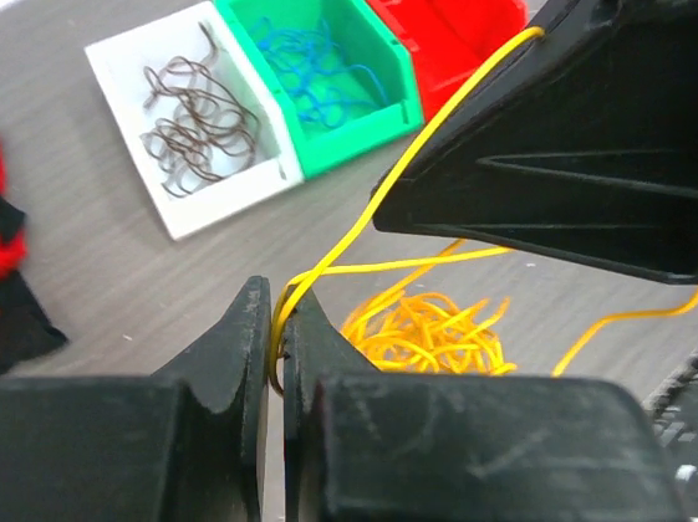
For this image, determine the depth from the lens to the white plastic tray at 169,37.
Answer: 482 mm
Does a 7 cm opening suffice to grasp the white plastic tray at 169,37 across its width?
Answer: No
